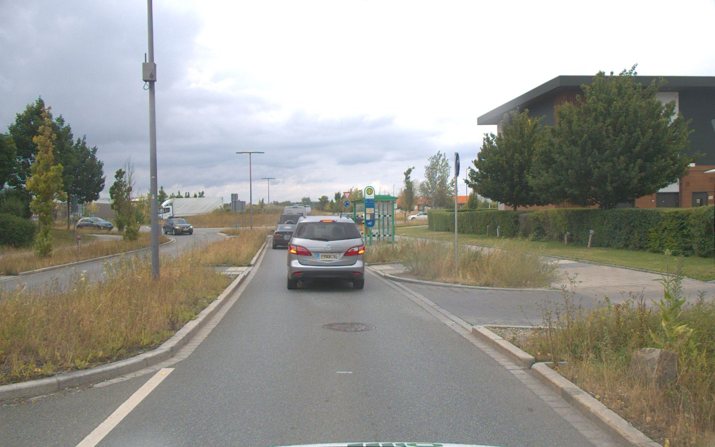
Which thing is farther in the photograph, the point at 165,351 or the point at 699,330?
the point at 165,351

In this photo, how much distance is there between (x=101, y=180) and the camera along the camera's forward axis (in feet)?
166

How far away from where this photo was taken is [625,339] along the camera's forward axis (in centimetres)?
700

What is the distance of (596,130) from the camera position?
21.6 meters

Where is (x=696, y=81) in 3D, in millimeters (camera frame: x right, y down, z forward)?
(20981, -8332, 37847)

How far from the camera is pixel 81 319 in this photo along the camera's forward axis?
670 cm

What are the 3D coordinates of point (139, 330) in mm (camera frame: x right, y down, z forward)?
(-2651, 1255, 7131)

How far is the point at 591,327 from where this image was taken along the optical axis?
6739 mm

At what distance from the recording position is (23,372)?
5.35 m

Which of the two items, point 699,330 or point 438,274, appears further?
point 438,274

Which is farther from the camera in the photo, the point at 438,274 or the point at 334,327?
the point at 438,274

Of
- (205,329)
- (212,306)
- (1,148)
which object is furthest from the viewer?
(1,148)

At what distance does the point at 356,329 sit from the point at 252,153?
47588 mm

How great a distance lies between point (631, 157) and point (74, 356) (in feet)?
67.2

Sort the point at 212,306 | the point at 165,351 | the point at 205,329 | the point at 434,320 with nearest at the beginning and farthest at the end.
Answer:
the point at 165,351
the point at 205,329
the point at 434,320
the point at 212,306

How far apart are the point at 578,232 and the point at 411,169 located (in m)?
41.4

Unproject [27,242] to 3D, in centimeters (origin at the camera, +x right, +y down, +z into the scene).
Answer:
(-1998, 128, 3576)

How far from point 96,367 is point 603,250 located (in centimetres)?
1776

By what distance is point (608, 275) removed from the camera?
13.8 meters

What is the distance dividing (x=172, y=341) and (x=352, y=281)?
6502 millimetres

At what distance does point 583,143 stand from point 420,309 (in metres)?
13.8

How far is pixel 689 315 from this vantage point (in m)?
6.69

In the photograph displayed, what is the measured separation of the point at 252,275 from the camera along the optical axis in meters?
17.0
